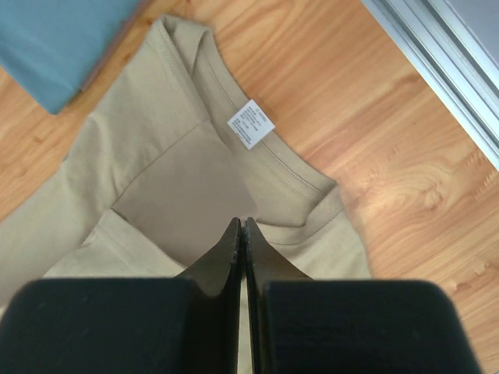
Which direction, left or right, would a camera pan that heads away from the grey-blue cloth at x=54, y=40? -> right
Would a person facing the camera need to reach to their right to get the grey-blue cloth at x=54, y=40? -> yes
